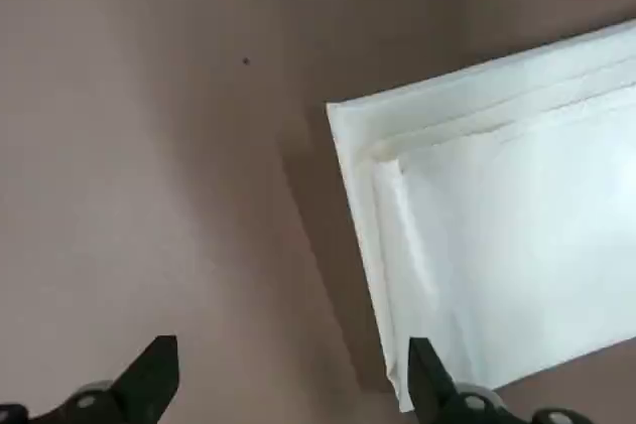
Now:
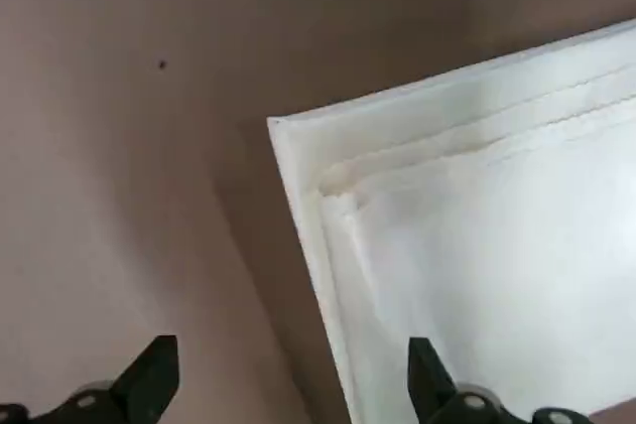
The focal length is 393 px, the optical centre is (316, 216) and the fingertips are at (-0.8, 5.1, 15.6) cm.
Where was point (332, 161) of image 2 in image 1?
[377, 139]
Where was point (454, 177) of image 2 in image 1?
[474, 152]
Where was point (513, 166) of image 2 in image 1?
[524, 144]
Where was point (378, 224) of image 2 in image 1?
[416, 188]
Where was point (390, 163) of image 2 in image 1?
[422, 141]
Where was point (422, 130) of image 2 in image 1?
[448, 114]
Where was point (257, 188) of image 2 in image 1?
[317, 161]
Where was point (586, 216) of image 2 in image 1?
[584, 186]
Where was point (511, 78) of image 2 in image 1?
[519, 72]
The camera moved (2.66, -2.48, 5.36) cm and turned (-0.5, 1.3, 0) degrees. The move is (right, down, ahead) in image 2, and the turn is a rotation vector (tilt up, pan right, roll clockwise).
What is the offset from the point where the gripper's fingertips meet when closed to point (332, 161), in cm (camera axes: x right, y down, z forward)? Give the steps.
In image 1: (377, 139)
Lens distortion: small
With the camera's turn undone = (377, 139) rotated by (0.5, -1.3, 0) degrees = (368, 136)
Shift in x = 368 - 332 = 36 px
Pixels from centre = 368 - 316 = 52 px
Depth = (focal length * move right - pixels from centre * move ahead) / shift = (393 * 2.66 - 52 * 5.36) / 36 = (1045.38 - 278.72) / 36 = 766.66 / 36 = 21.3 cm
Right of the camera = (x - centre x) * depth / focal length = (332 - 316) * 21.3 / 393 = 0.9 cm
Down from the camera = (y - centre y) * depth / focal length = (161 - 216) * 21.3 / 393 = -3.0 cm
Offset = (right, down, depth) - fingertips = (0.9, -3.0, 21.3) - (-0.8, 5.1, 15.6) = (1.7, -8.1, 5.7) cm
Between the fingers? no
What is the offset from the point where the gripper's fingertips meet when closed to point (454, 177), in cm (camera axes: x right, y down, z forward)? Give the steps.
In image 1: (474, 152)
Lens distortion: small
With the camera's turn undone = (474, 152) rotated by (0.5, -1.3, 0) degrees = (464, 149)
Shift in y = 149 - 177 = -28 px
Pixels from centre = 149 - 216 = -67 px
Depth = (focal length * move down - pixels from centre * move ahead) / shift = (393 * (-2.48) - (-67) * 5.36) / (-28) = (-974.64 - (-359.12)) / (-28) = -615.52 / (-28) = 22.0 cm
Right of the camera = (x - centre x) * depth / focal length = (454 - 316) * 22.0 / 393 = 7.7 cm
Down from the camera = (y - centre y) * depth / focal length = (177 - 216) * 22.0 / 393 = -2.2 cm
Offset = (right, down, depth) - fingertips = (7.7, -2.2, 22.0) - (-0.8, 5.1, 15.6) = (8.5, -7.3, 6.4) cm
Between the fingers? no
